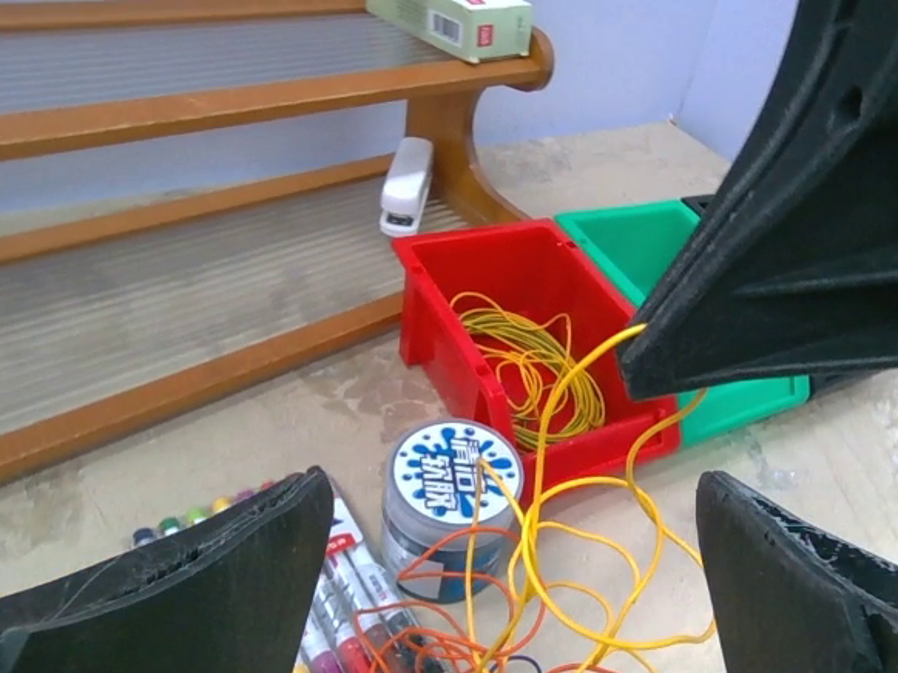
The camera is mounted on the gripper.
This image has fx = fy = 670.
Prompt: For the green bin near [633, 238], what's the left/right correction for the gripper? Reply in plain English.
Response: Measured left/right from the fingertips, the green bin near [633, 238] sits 3.0 inches right.

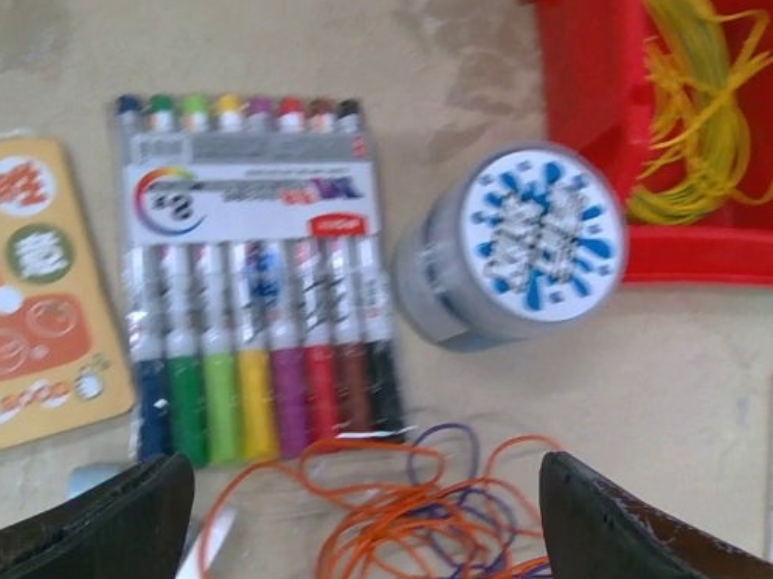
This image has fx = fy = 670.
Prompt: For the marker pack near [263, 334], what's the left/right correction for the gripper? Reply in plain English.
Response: Measured left/right from the fingertips, the marker pack near [263, 334] sits 1.7 inches left.

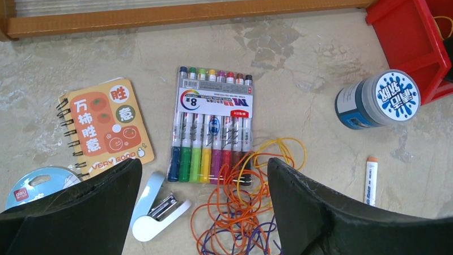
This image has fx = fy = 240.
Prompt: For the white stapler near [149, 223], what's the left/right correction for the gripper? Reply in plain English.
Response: Measured left/right from the fingertips, the white stapler near [149, 223] sits 2.4 inches left.

